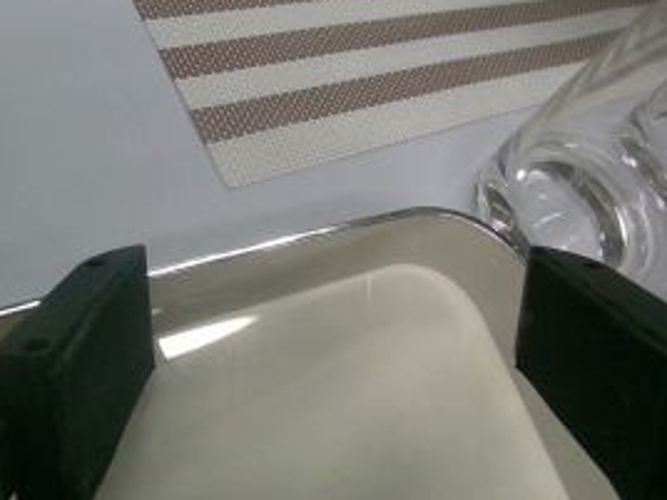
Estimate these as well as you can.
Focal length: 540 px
- camera depth of the shiny metal tray located at (314, 359): 13.3 centimetres
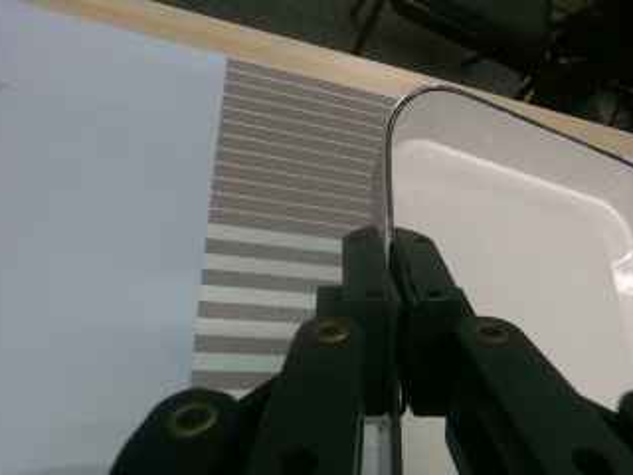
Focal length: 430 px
- camera depth of the tray located at (535, 268): 19.6 centimetres
